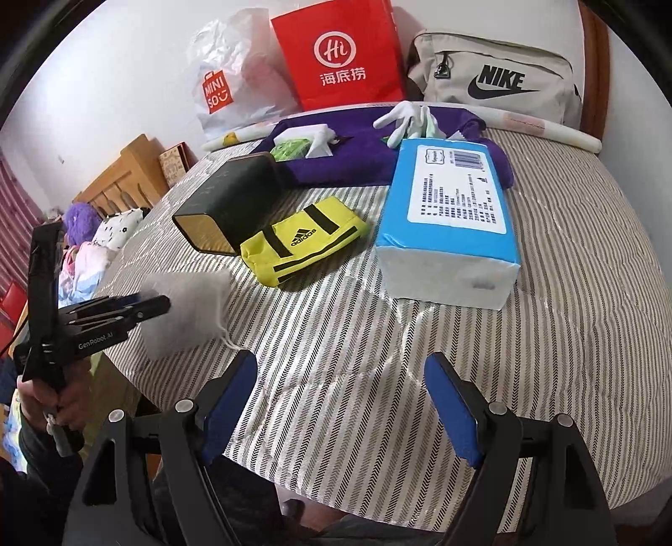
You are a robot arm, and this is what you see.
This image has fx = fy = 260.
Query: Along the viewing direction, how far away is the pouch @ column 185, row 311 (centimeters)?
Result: 20.7 cm
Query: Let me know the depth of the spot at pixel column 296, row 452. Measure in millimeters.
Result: 141 mm
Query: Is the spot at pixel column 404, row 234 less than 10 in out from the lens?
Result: Yes
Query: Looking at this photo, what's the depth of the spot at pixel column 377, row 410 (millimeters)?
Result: 149 mm
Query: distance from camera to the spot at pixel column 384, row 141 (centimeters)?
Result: 34.1 cm
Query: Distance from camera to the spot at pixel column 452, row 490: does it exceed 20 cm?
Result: No
